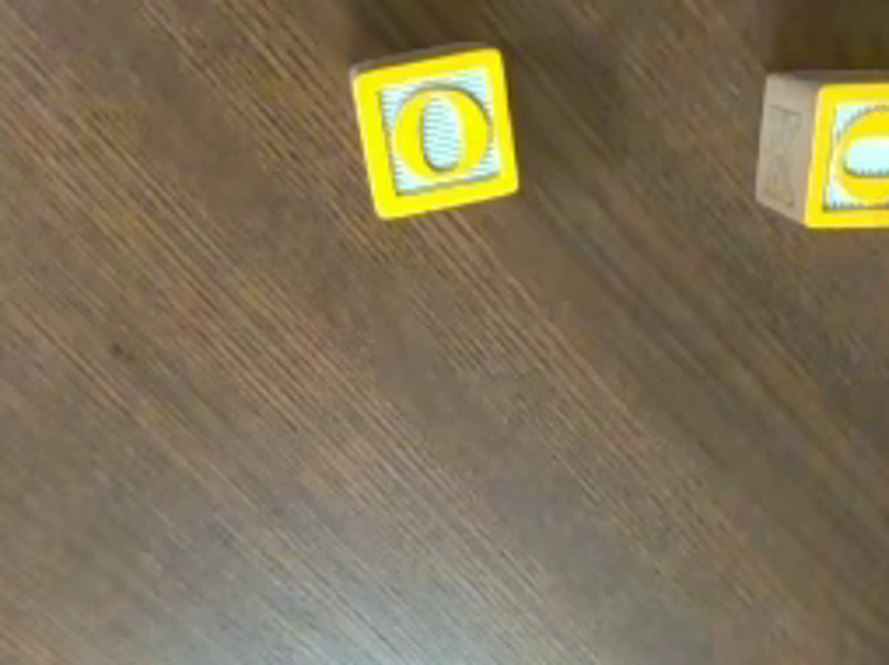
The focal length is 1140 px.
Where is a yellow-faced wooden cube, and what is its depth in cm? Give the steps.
Location: (859, 131)
Opposite edges: (851, 224), (863, 74)
Span in pixels = √((863 - 851)² + (224 - 74)²) = 150 px
Real span ≈ 3.1 cm
Distance from the camera = focal length × real span / span in pixels = 1140 × 3.1 / 150 = 23.6 cm
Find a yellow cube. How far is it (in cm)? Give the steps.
Location: (425, 96)
Opposite edges: (422, 52), (451, 203)
Span in pixels = √((451 - 422)² + (203 - 52)²) = 154 px
Real span ≈ 3.1 cm
Distance from the camera = focal length × real span / span in pixels = 1140 × 3.1 / 154 = 22.9 cm
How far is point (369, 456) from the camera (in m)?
0.291
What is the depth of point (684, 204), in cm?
27.1
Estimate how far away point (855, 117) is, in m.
0.235
